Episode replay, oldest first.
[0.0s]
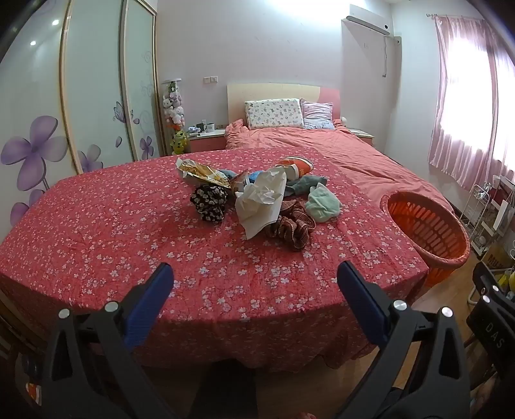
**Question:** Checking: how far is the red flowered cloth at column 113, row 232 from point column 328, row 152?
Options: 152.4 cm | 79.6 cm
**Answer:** 152.4 cm

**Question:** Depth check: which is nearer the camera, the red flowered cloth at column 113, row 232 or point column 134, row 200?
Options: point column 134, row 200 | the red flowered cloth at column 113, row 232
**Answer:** the red flowered cloth at column 113, row 232

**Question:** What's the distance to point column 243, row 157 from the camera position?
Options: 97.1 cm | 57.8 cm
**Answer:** 57.8 cm

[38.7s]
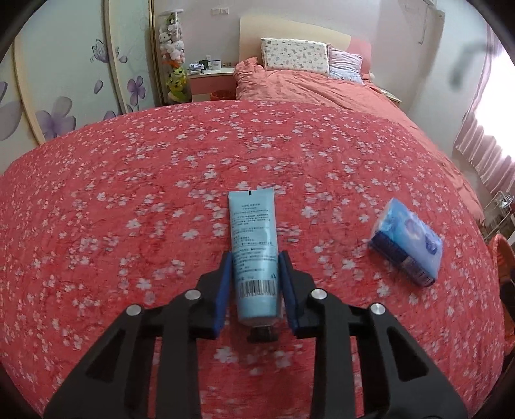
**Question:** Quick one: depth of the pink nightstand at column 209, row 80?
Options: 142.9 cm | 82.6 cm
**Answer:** 142.9 cm

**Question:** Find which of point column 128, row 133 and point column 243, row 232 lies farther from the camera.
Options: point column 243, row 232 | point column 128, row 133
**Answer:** point column 128, row 133

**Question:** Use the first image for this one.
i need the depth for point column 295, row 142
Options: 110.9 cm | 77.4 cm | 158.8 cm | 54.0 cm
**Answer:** 158.8 cm

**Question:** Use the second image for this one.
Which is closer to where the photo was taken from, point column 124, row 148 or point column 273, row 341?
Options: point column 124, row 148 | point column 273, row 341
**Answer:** point column 273, row 341

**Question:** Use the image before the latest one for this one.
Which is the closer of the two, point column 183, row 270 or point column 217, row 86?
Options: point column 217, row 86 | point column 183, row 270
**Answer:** point column 183, row 270

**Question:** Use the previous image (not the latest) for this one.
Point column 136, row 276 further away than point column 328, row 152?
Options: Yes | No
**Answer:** No

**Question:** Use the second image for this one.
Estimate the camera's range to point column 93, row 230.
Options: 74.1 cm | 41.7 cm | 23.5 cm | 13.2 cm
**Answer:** 13.2 cm

